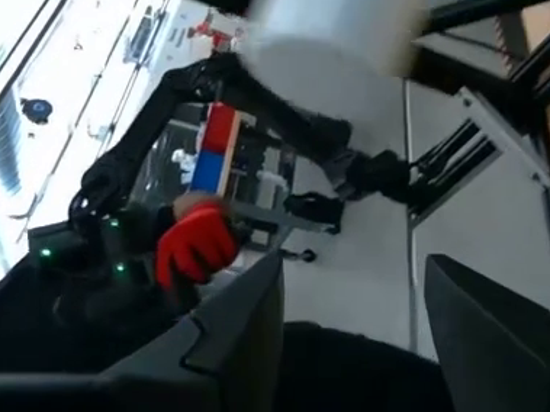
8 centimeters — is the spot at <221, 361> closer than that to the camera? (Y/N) Y
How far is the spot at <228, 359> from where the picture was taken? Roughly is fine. 6 centimeters
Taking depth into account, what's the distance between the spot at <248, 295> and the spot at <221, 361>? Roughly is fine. 2 centimeters
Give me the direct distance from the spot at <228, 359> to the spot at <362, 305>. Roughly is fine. 308 centimeters
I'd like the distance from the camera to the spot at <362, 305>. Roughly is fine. 303 centimeters
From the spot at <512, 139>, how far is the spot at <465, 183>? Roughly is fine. 16 centimeters
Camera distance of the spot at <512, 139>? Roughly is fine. 52 centimeters
